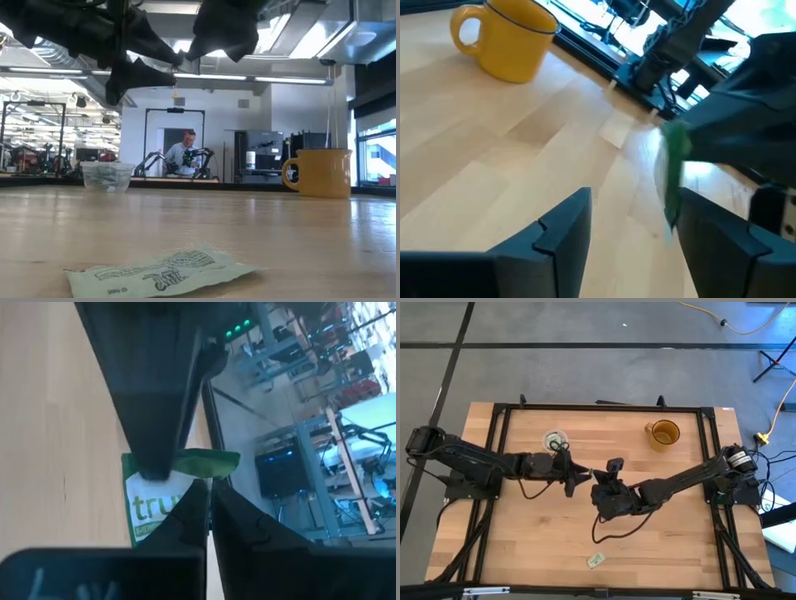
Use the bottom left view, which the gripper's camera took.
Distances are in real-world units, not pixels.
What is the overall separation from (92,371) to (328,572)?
0.363 meters

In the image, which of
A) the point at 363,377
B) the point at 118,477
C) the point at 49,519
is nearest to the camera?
the point at 49,519

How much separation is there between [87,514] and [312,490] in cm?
305.6

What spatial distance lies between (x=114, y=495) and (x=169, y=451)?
0.230 meters

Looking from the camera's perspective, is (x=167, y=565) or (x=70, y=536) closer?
(x=167, y=565)

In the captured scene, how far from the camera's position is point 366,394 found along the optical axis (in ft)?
11.296

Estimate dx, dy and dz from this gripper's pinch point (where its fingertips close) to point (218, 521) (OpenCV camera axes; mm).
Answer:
(5, 4, -26)

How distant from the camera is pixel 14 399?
0.807 feet

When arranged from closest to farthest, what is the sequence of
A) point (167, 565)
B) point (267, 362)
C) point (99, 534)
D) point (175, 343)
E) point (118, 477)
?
point (167, 565) < point (175, 343) < point (99, 534) < point (118, 477) < point (267, 362)

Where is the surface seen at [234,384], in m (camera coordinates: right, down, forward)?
(0.477, -0.880, 3.601)

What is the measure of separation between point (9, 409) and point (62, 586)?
266mm

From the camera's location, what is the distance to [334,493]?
3.255 metres

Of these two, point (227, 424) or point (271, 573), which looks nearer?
point (271, 573)

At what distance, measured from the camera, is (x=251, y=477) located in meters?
3.036

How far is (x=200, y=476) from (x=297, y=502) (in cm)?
343.8

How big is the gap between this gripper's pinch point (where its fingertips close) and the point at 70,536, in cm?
20.1

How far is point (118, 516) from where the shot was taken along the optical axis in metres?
0.308

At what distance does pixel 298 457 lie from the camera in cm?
313.0

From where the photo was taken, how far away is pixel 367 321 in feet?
11.397

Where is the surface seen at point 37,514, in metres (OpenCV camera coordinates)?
(-0.147, 0.058, 0.233)

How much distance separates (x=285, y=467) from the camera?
3.147 metres

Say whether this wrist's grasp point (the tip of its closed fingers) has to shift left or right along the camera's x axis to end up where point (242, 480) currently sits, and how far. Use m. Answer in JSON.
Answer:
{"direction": "right", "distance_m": 0.446}

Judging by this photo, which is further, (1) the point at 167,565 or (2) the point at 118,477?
(2) the point at 118,477

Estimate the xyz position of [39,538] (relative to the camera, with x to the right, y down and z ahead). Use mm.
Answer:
(-143, 78, 228)

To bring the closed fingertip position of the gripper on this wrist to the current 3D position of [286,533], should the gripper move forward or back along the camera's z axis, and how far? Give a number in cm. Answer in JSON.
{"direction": "back", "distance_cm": 4.4}

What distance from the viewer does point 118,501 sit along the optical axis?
314 millimetres

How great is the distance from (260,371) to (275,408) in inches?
23.18
